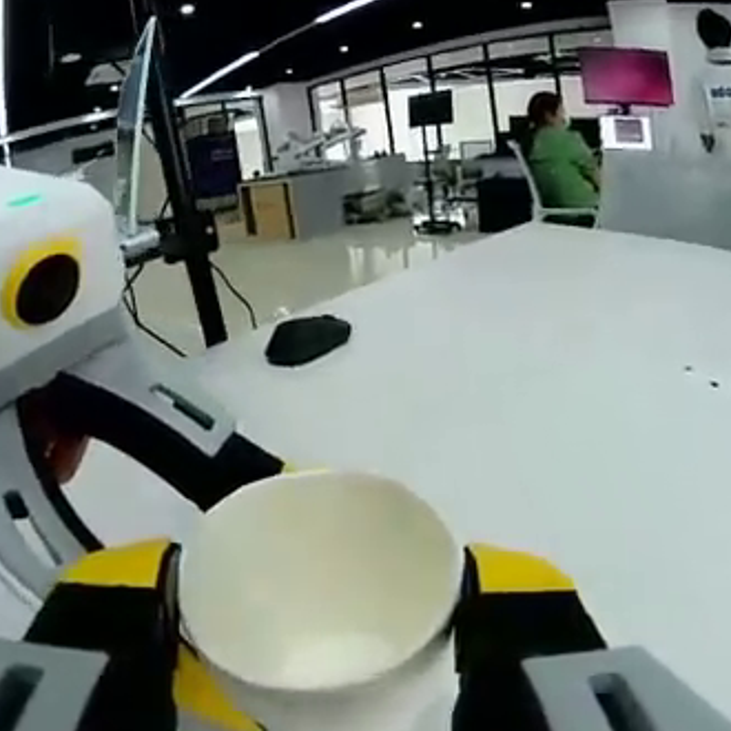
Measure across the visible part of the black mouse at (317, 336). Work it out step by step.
True span: about 9.7 cm
Edge pixels: (267, 349), (350, 328)
Span in the image = sqrt((350 - 267)^2 + (349 - 328)^2) = 86 px
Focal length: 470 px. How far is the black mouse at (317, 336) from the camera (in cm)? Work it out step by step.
Depth = focal length * true span / span in the image = 470 * 9.7 / 86 = 53.0 cm
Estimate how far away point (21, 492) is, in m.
0.116
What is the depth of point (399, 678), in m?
0.074
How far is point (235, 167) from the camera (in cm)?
536.7
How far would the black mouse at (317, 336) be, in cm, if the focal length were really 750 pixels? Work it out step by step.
Depth = focal length * true span / span in the image = 750 * 9.7 / 86 = 84.6 cm
